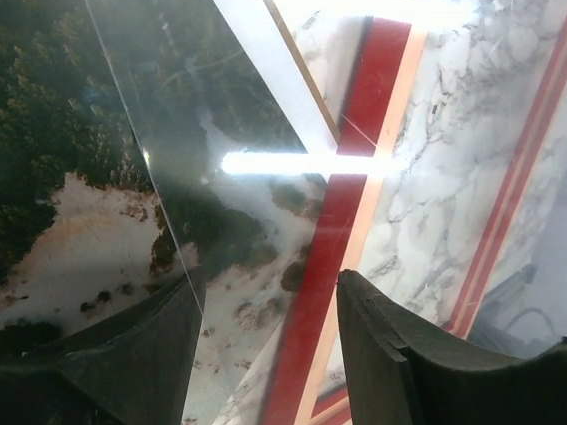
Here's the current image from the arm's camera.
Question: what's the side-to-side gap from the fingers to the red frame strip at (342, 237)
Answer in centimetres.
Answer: 3.1 cm to the right

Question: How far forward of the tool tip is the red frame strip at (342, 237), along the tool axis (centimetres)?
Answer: 3.5 cm

